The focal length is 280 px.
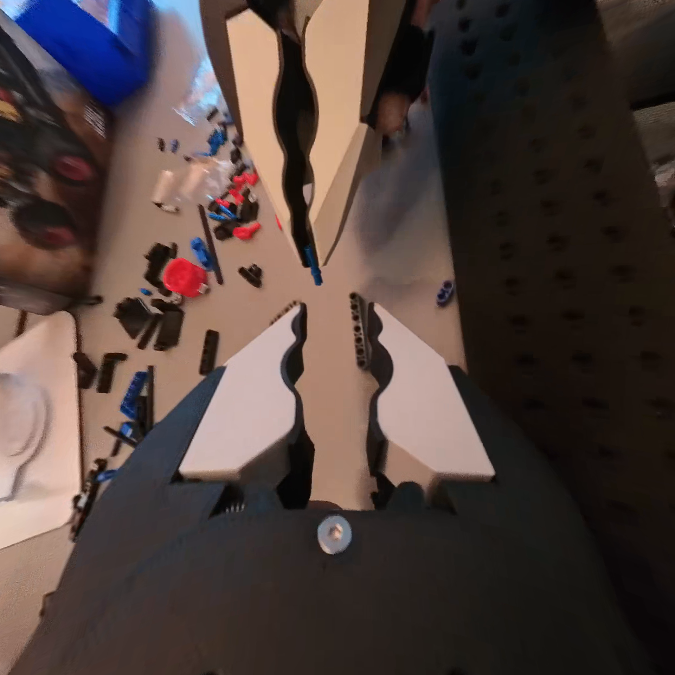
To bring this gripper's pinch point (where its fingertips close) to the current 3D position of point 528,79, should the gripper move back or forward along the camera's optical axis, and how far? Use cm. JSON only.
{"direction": "forward", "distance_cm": 2.2}

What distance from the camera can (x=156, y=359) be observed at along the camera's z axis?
0.871ft

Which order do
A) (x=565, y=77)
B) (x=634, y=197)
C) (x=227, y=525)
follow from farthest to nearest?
(x=565, y=77)
(x=634, y=197)
(x=227, y=525)

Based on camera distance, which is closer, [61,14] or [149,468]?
[149,468]

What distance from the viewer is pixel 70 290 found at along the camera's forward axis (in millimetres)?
304

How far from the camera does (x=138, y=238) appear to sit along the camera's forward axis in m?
0.310

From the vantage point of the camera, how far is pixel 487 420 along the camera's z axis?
0.245 ft

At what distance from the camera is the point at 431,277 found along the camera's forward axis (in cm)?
19.1

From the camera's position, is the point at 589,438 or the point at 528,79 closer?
the point at 589,438

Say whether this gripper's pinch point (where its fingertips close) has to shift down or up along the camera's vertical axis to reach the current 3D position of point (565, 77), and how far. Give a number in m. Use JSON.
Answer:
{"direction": "up", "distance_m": 0.137}

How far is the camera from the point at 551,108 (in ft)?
0.542

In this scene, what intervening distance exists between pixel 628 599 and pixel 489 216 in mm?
187

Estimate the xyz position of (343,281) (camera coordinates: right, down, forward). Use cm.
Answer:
(0.4, -4.2, 21.4)

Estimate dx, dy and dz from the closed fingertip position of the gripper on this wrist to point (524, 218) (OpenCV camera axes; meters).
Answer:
(0.105, -0.051, 0.007)

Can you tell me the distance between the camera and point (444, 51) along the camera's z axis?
20.0 cm

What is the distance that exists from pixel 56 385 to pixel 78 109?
1.040ft

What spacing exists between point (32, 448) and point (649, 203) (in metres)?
0.522

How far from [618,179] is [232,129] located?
0.322 meters

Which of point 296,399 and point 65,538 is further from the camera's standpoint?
point 65,538

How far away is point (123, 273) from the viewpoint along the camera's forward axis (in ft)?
1.009

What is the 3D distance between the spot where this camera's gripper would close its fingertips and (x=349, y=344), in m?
0.055

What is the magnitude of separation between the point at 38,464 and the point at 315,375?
1.041ft

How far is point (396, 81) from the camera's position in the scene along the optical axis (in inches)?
4.60

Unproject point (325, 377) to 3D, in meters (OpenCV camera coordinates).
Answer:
(-0.009, 0.029, 0.203)

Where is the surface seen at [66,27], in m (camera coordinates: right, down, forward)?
(-0.287, -0.328, 0.300)

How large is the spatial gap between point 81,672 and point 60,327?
40.5 cm

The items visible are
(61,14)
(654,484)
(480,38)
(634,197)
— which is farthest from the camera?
(61,14)
